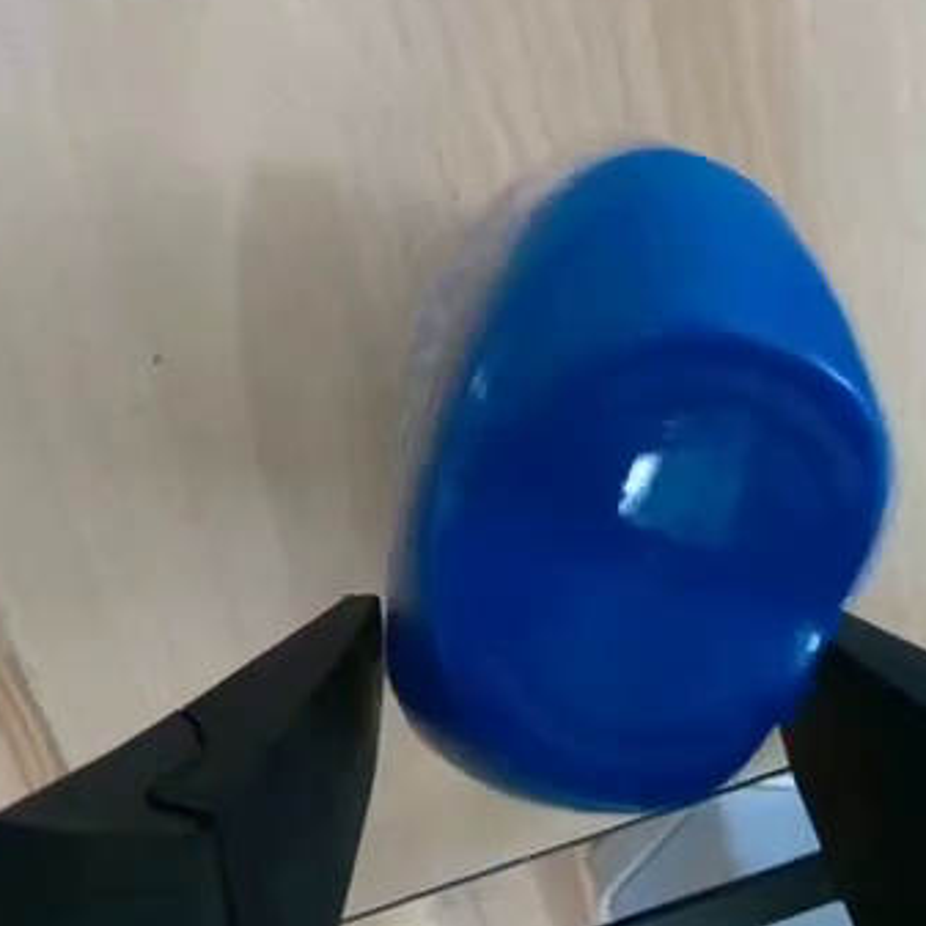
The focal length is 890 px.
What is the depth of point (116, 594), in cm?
15.8
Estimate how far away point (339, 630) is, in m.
0.093
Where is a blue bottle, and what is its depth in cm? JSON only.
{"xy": [647, 501], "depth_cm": 7.7}
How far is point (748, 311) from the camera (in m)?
0.076
